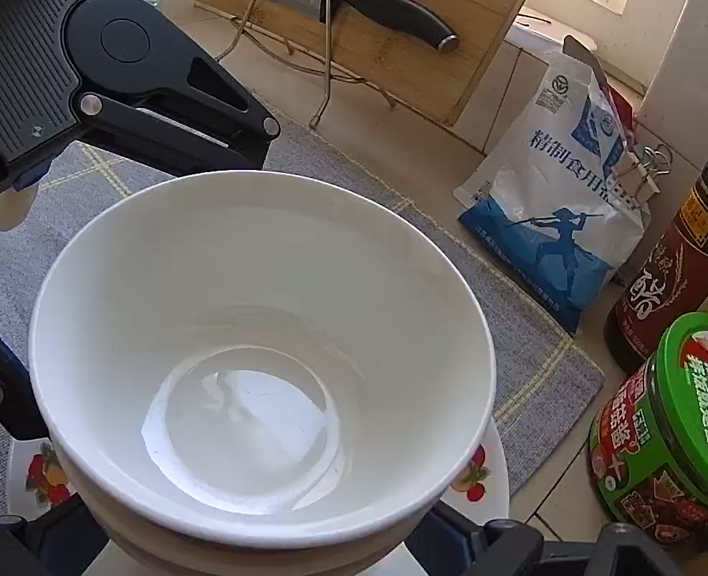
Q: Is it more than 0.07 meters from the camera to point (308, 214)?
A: yes
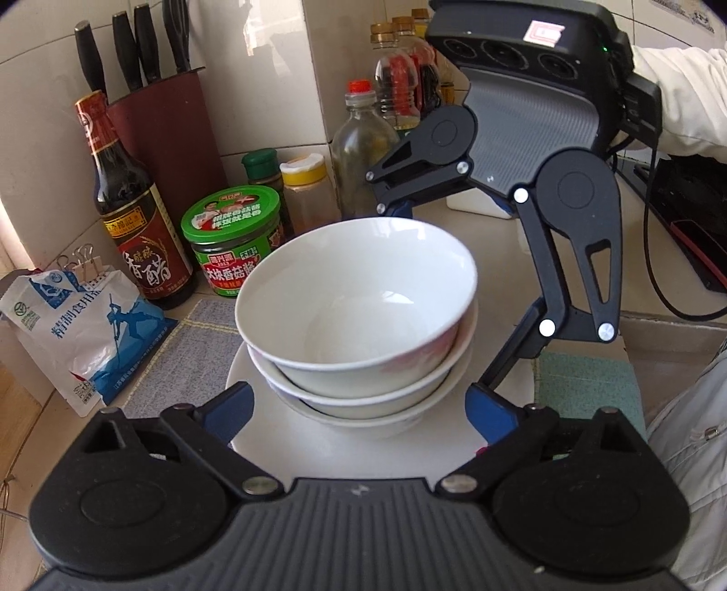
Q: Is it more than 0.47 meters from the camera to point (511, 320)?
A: no
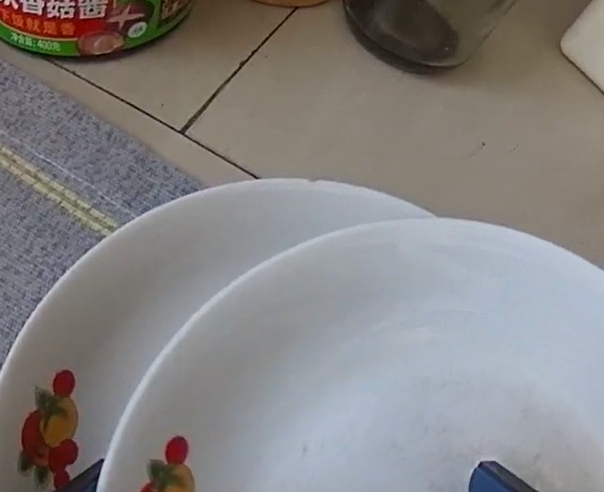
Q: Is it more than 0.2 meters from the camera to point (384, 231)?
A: no
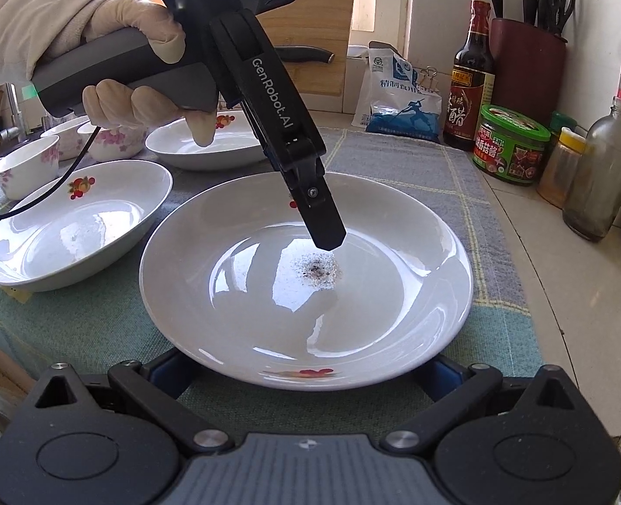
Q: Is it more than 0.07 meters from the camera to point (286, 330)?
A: yes
